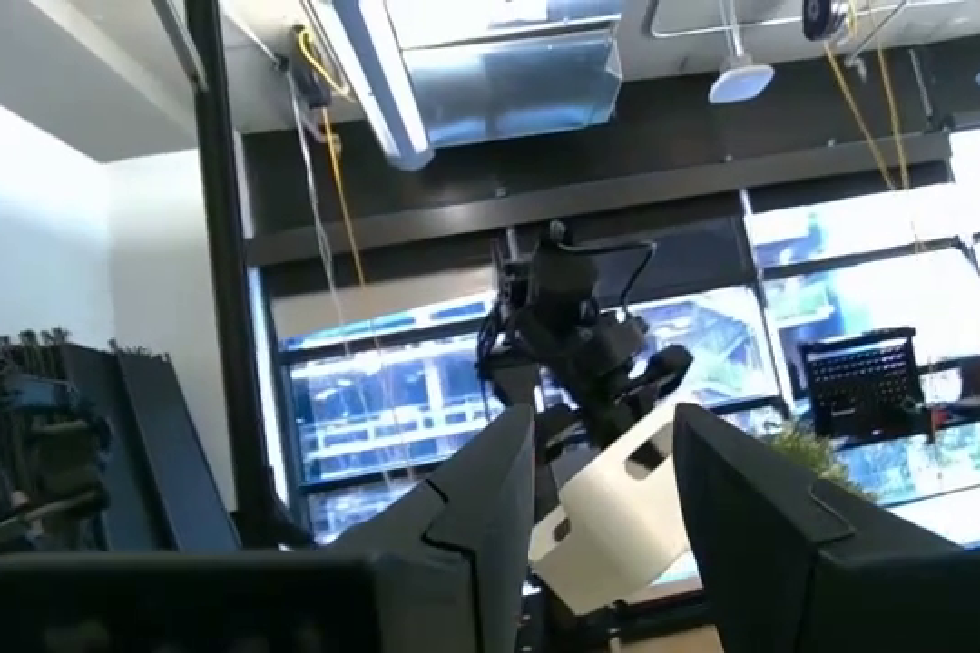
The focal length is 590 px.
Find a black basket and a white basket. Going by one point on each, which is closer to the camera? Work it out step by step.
Black basket: pixel (866, 399), depth ~ 259.3 cm
White basket: pixel (621, 543), depth ~ 40.1 cm
Depths: 40.1 < 259.3
Closer: white basket
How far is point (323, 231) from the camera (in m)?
3.515
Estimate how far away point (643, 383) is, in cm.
56.9
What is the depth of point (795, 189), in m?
3.689
